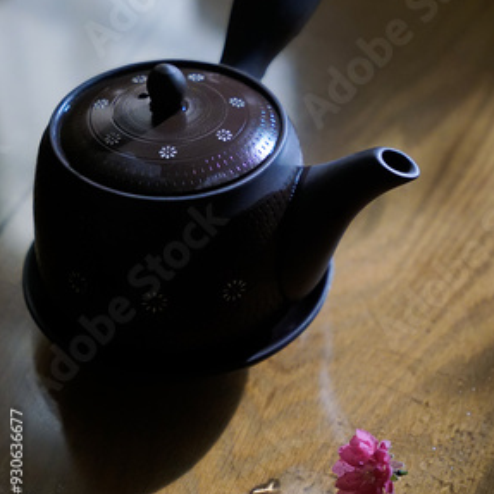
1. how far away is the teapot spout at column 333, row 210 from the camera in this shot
52 centimetres
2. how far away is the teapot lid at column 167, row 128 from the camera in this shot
52 centimetres
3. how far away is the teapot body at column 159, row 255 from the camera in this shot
51 centimetres
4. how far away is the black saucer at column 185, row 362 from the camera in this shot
54 centimetres
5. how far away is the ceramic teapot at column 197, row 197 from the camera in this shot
50 centimetres
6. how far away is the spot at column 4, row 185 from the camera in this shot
65 centimetres
